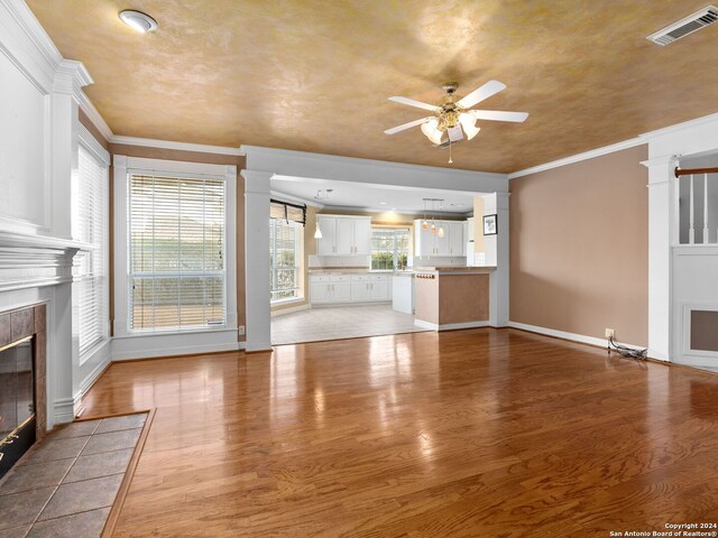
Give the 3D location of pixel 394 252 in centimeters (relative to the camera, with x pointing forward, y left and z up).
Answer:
(1059, -102, 47)

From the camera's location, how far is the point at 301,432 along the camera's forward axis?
2494 mm

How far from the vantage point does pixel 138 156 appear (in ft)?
14.1

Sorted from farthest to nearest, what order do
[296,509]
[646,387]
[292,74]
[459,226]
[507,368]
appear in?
[459,226], [507,368], [646,387], [292,74], [296,509]

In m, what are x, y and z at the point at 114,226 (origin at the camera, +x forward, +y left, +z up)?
(4.21, 2.81, 0.48)

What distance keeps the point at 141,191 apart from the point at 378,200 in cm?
523

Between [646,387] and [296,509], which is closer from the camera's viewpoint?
[296,509]

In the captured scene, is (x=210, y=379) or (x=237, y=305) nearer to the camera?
(x=210, y=379)

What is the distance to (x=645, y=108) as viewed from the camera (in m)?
3.47

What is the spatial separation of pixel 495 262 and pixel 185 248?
482 centimetres

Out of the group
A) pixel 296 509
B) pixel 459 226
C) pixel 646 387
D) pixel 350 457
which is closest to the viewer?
pixel 296 509

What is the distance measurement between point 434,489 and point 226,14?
9.47 feet

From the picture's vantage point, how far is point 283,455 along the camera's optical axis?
7.18 feet

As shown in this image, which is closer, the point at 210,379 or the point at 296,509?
the point at 296,509

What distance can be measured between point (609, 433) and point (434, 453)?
1.25 m

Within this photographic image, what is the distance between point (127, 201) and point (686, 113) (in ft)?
19.8

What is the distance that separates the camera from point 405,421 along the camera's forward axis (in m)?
2.64

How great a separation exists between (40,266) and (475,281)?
565 centimetres

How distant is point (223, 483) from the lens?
192cm

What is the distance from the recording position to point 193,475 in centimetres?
199

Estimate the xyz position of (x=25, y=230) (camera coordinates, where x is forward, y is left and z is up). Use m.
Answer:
(2.21, 2.01, 0.23)

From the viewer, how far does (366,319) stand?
7.14 m

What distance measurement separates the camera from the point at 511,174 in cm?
613
